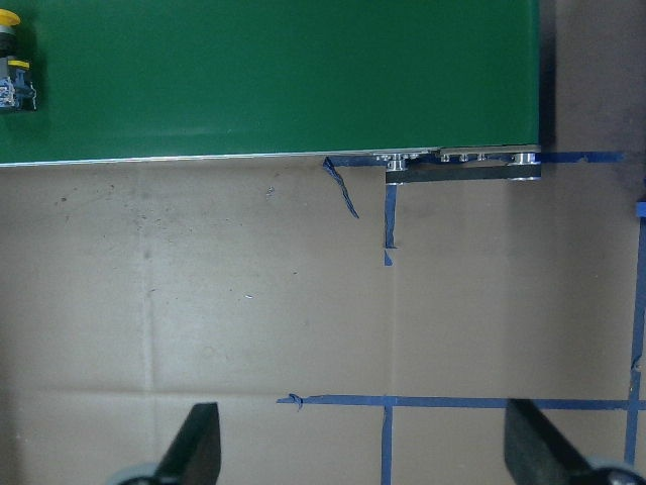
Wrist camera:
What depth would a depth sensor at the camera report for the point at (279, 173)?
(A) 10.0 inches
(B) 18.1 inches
B
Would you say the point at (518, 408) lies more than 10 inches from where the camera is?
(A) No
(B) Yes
A
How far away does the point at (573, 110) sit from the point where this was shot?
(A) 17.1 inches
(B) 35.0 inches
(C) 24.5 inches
A
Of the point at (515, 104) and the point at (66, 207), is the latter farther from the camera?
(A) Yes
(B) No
A
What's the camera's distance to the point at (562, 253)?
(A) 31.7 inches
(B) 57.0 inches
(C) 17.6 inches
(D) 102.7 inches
C
